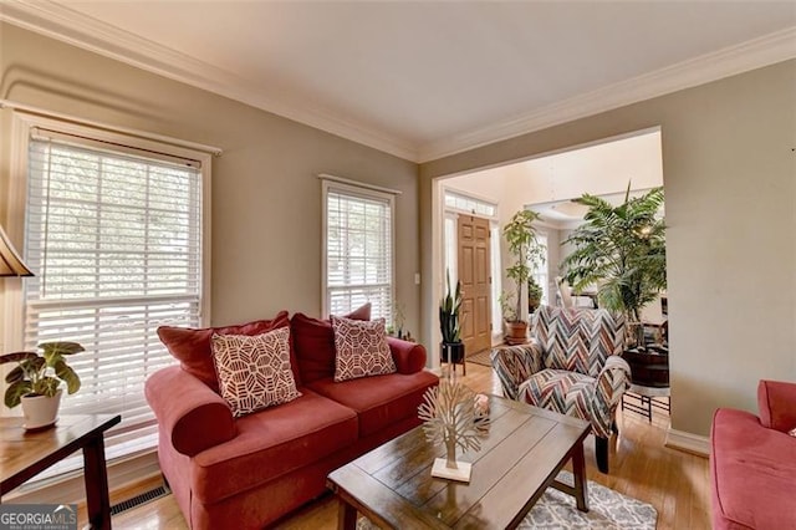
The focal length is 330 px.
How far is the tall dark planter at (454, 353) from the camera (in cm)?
384.2
